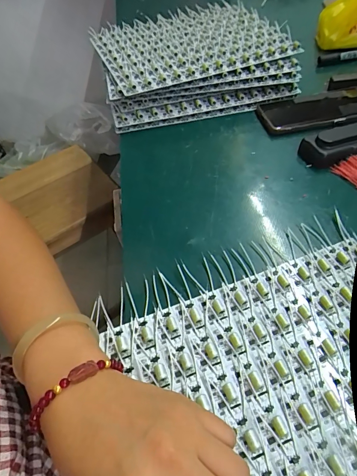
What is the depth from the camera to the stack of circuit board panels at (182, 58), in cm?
55.5
